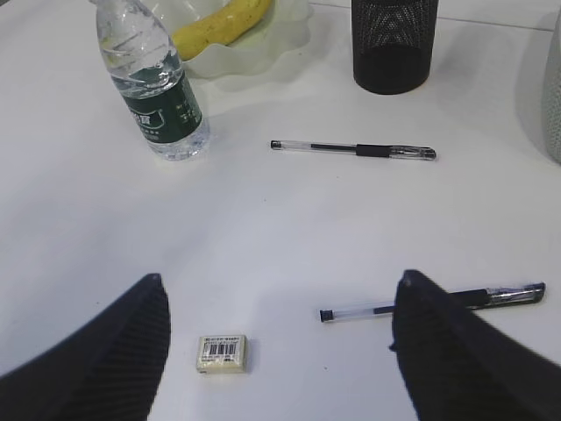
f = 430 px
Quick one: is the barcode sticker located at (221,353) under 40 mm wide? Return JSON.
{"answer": true}
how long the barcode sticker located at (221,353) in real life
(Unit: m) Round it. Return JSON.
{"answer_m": 0.03}
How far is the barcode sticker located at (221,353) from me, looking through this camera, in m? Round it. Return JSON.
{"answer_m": 0.29}
